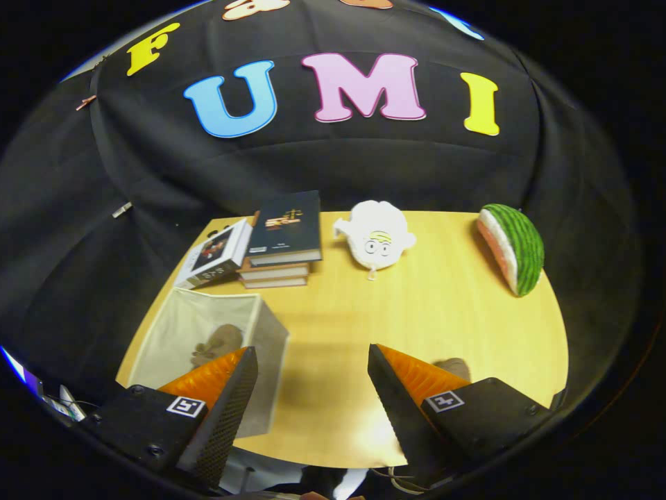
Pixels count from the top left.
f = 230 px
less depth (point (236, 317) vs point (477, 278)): Point (236, 317)
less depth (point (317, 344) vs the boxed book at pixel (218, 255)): Point (317, 344)
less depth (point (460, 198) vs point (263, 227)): Point (263, 227)
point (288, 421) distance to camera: 0.29 m
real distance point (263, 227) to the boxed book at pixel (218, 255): 0.14 m
